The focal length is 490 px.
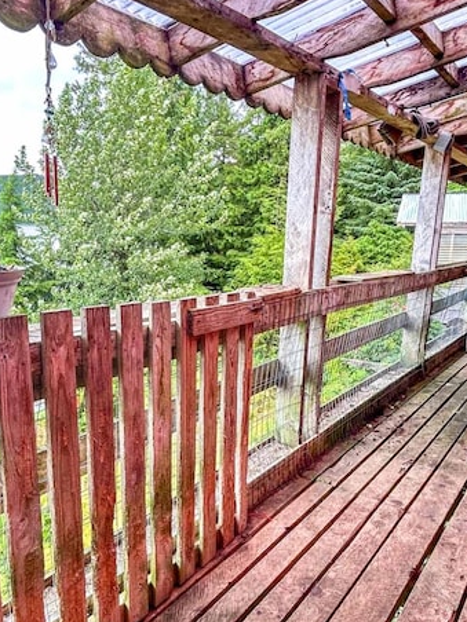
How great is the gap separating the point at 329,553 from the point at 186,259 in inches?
349

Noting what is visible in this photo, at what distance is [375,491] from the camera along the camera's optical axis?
8.83 feet

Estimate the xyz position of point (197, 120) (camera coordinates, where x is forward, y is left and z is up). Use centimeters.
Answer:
(1133, 89, 428)

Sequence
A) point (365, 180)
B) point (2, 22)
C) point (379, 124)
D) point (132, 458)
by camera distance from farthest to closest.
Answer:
point (365, 180) > point (379, 124) > point (2, 22) > point (132, 458)

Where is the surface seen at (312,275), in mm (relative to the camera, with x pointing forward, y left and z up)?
(2975, -444, 194)

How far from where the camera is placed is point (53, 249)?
9512 mm

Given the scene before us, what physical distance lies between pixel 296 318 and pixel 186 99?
960 centimetres

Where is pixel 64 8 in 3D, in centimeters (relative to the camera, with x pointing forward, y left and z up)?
(199, 70, 122)

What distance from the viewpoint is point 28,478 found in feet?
4.05

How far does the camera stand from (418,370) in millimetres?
4969

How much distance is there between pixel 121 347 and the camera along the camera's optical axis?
59.7 inches

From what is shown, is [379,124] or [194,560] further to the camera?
[379,124]

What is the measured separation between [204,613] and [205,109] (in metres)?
12.2

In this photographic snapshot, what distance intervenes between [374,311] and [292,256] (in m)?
1.71

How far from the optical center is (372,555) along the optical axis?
7.05 ft

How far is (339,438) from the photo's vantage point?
335 centimetres

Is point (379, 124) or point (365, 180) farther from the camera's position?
point (365, 180)

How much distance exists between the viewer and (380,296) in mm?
3860

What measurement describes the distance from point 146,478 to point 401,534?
4.25ft

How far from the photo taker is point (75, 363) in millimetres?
1357

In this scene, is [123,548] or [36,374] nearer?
[36,374]

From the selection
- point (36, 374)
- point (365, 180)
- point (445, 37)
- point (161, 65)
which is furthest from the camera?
point (365, 180)

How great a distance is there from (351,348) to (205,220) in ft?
24.3
